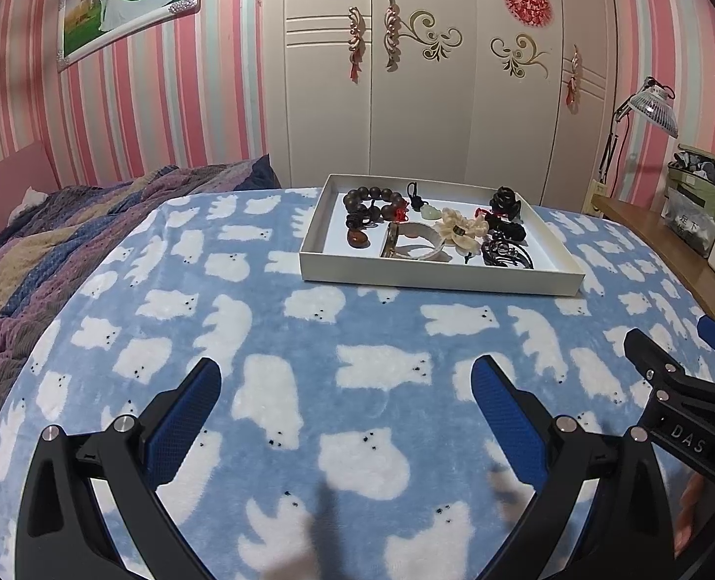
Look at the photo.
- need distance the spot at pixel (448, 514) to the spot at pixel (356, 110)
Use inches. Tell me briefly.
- Best guess: 45.2 in.
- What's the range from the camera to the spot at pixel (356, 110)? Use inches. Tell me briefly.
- Looks like 38.4 in.
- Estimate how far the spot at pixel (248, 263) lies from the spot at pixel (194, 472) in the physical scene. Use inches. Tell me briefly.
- The distance is about 9.1 in.
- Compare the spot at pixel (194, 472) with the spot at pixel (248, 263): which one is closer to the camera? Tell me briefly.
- The spot at pixel (194, 472) is in front.
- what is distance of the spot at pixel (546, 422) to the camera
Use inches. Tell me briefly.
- Its depth is about 2.7 in.
